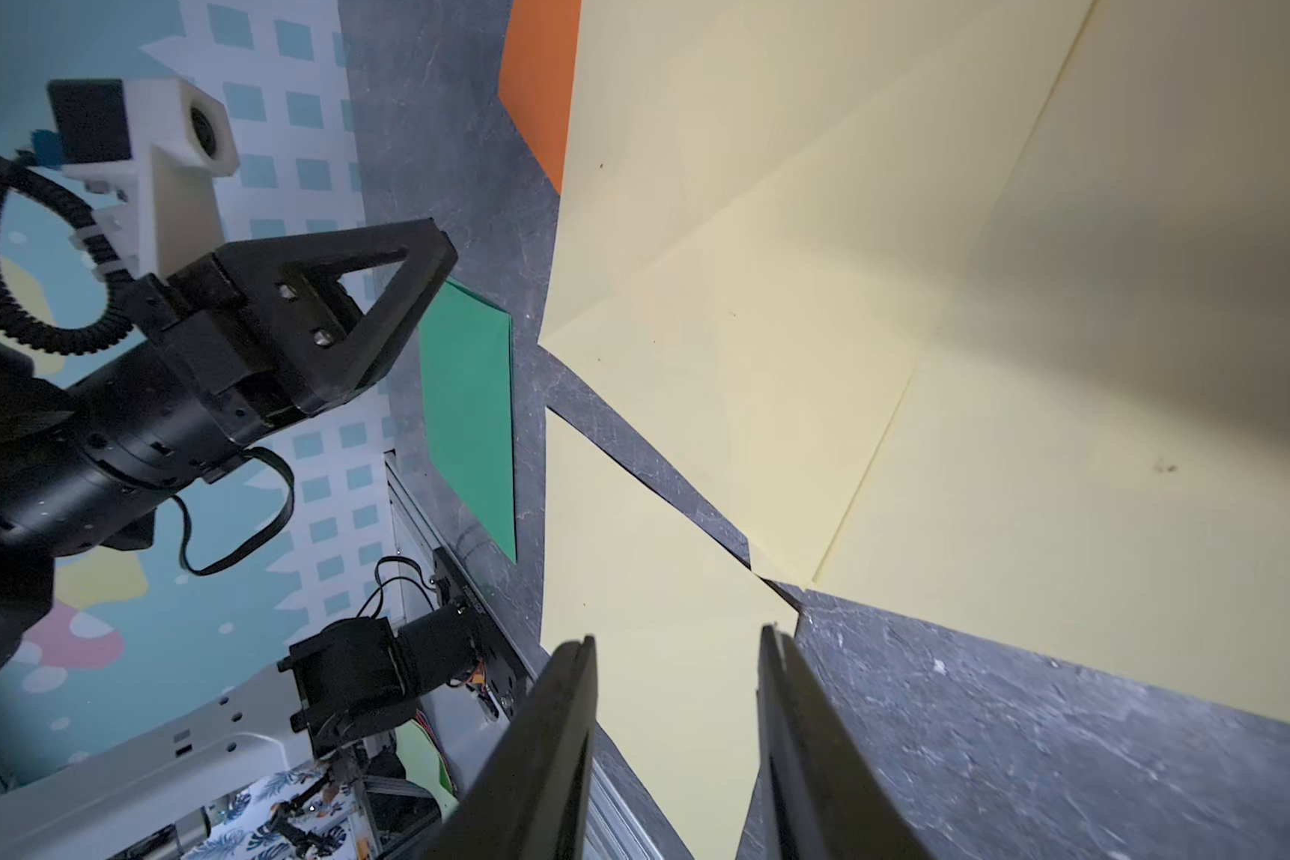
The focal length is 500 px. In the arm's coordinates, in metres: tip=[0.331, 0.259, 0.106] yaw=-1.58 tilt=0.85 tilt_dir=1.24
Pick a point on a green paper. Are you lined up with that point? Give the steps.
Green paper: pixel (462, 327)
Spot straight below the gripper: (894, 524)
Offset right in the image ~ -0.341 m
Offset up in the image ~ 0.033 m
Image right, in the arm's axes = (cos(yaw), sin(yaw)) = (cos(-1.58), sin(-1.58)) = (-0.009, -1.000)
Image up, in the arm's axes = (-sin(yaw), cos(yaw)) = (1.000, -0.009)
Move = offset right * image right + offset up * image up = -0.341 * (-0.009, -1.000) + 0.033 * (1.000, -0.009) = (0.036, 0.341) m
Target = tip + move = (0.331, 0.259) + (0.036, 0.341) = (0.367, 0.600) m
Length of the move = sqrt(0.036**2 + 0.341**2) = 0.343 m
Lined up (within 0.02 m)? 0.343 >= 0.02, so no
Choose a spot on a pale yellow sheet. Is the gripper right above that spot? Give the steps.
Pale yellow sheet: pixel (806, 112)
Spot straight below the gripper: (894, 524)
Offset right in the image ~ -0.037 m
Offset up in the image ~ 0.117 m
Image right, in the arm's axes = (cos(yaw), sin(yaw)) = (cos(-1.58), sin(-1.58)) = (-0.009, -1.000)
Image up, in the arm's axes = (-sin(yaw), cos(yaw)) = (1.000, -0.009)
Move = offset right * image right + offset up * image up = -0.037 * (-0.009, -1.000) + 0.117 * (1.000, -0.009) = (0.117, 0.036) m
Target = tip + move = (0.331, 0.259) + (0.117, 0.036) = (0.448, 0.295) m
Length of the move = sqrt(0.117**2 + 0.036**2) = 0.122 m
Lined up (within 0.02 m)? 0.122 >= 0.02, so no
